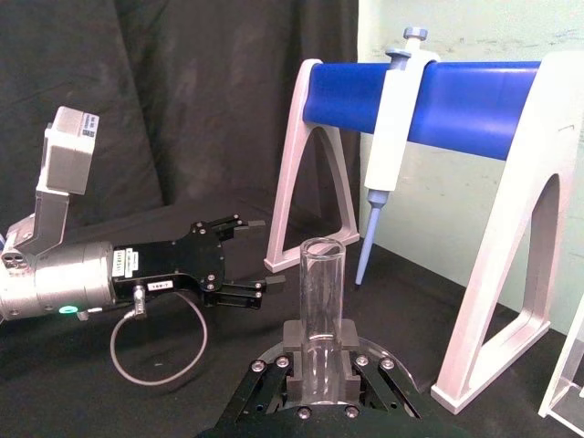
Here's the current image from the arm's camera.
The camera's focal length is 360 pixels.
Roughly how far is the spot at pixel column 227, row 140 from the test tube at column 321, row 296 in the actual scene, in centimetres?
About 67 cm.
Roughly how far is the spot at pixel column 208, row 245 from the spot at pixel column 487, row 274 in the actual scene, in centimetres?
About 24 cm.
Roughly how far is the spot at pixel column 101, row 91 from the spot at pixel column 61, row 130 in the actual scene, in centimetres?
About 45 cm.
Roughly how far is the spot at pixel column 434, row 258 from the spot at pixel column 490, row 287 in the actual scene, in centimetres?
About 62 cm.
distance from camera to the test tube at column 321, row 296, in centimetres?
About 14 cm.
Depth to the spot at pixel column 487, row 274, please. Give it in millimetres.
About 267 mm.
